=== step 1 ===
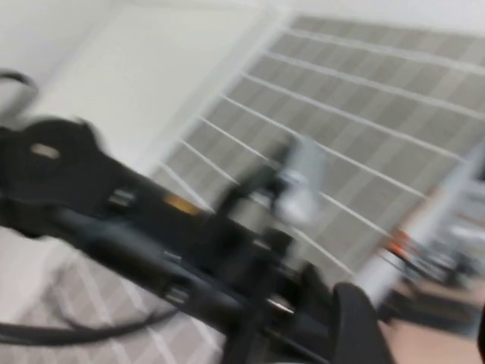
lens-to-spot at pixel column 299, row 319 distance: 231 millimeters.
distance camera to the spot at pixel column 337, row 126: 427 millimeters.
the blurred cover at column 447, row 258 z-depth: 289 millimeters.
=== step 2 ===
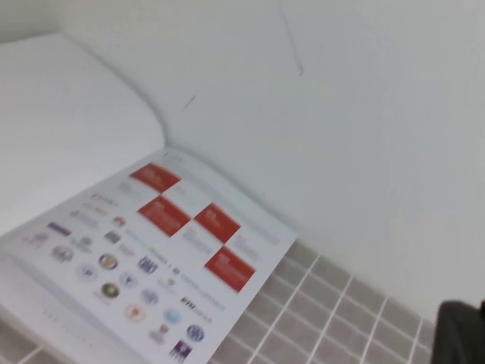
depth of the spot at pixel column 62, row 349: 437 millimeters.
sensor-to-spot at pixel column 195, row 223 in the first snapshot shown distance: 241 millimeters.
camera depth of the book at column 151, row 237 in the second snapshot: 558 millimeters.
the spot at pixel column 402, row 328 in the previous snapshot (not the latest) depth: 281 millimeters.
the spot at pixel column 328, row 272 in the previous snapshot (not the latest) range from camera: 351 millimeters.
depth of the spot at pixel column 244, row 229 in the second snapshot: 644 millimeters.
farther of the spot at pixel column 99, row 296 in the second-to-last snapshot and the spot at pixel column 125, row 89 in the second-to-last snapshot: The spot at pixel column 125, row 89 in the second-to-last snapshot.
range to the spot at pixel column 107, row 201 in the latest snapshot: 573 millimeters.
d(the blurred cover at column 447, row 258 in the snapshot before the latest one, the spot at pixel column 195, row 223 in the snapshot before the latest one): 161 millimeters.
